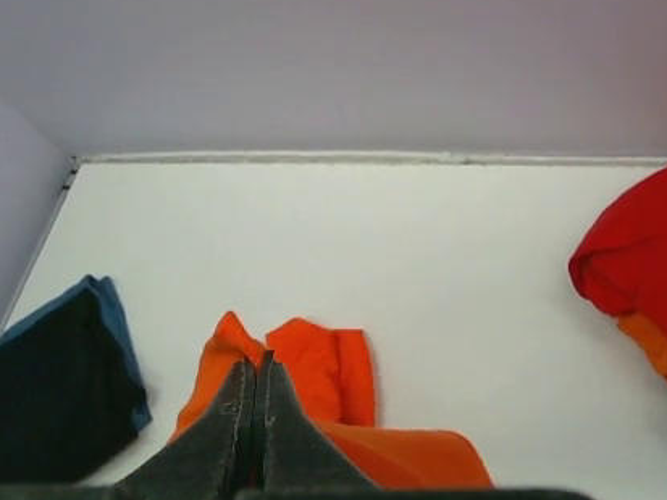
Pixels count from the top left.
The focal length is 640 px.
**Is the spot at (205,50) nearer to the camera than the spot at (280,418), or the other way round?**
spot at (280,418)

**Is the spot at (104,307) nearer to the camera than the spot at (370,400), or the other way round?**
spot at (370,400)

**Is the spot at (212,166) nearer to the camera than the spot at (96,399), or the other way round?**
spot at (96,399)

**What depth does the camera see the spot at (121,25) at (centimeters)? Leave out the unit.**
69.0

**Measure how far the spot at (370,400) and the spot at (280,418) are from each other. Measure in centimeters. Leave out the unit.**
52.5

